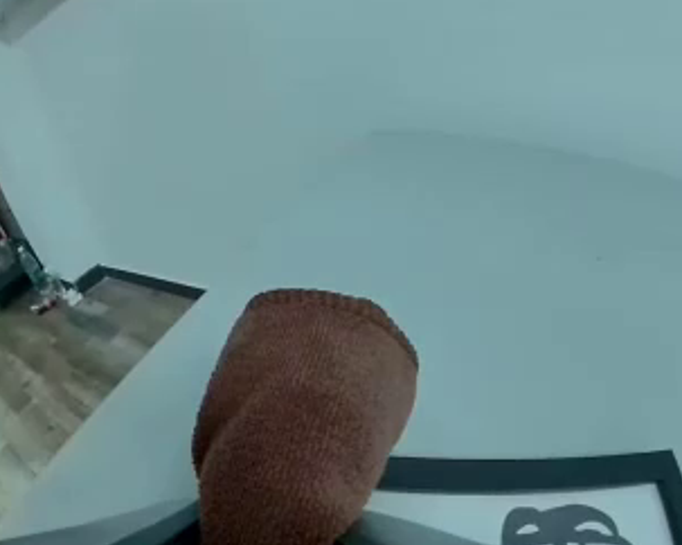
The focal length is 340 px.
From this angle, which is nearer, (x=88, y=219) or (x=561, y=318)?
(x=561, y=318)

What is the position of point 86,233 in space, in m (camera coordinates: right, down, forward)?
(-1.256, -0.249, 1.427)

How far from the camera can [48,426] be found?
0.82 metres

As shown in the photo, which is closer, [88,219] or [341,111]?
[341,111]

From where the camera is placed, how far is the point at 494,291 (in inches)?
9.77

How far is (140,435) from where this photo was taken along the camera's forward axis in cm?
14.8

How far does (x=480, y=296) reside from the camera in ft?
0.80

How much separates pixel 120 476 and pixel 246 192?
0.94 m

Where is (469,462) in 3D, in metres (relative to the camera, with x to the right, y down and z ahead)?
(0.062, 0.083, 0.140)

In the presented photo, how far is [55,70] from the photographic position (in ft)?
3.14

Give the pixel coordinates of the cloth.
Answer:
(298, 442)

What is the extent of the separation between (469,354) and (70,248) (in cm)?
190.4

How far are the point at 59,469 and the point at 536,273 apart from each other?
1.168ft

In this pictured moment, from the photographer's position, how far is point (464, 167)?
1.636 feet

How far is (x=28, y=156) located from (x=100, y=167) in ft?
1.60

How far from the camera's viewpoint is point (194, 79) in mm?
847

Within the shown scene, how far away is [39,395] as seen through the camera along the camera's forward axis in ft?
3.06

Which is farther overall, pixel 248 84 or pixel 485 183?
pixel 248 84
